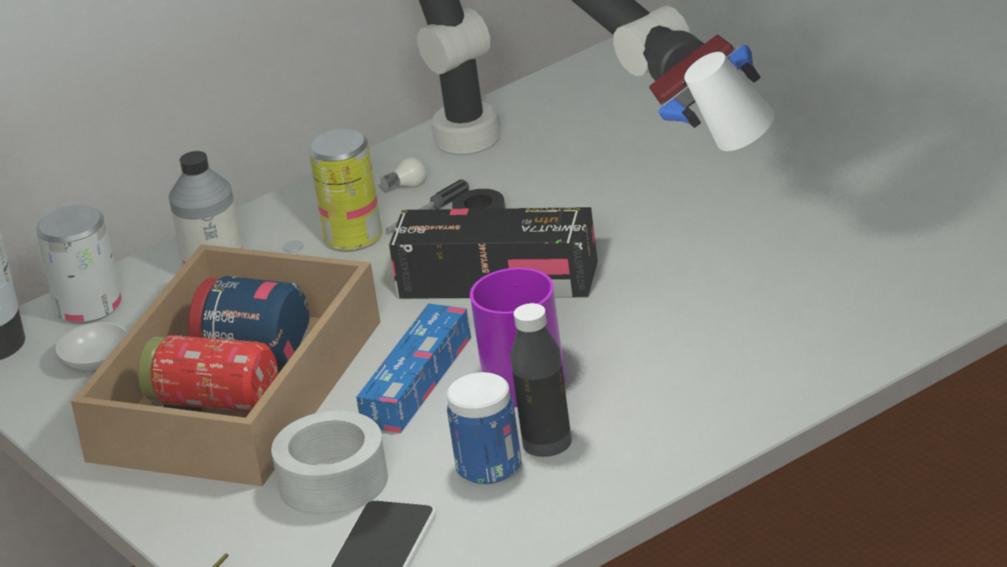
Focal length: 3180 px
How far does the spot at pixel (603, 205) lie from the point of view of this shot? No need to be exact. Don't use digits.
three hundred fifty-two centimetres
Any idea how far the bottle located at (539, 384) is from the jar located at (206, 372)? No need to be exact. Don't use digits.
thirty-four centimetres
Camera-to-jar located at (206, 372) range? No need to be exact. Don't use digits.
three hundred seventeen centimetres
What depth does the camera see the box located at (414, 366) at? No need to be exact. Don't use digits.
three hundred twenty-two centimetres
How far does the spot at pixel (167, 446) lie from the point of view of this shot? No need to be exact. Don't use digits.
three hundred sixteen centimetres
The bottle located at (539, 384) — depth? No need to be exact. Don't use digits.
three hundred eight centimetres
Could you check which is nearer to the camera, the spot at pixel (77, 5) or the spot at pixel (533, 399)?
the spot at pixel (533, 399)
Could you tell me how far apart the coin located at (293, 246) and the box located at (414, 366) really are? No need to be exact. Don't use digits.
thirty-six centimetres
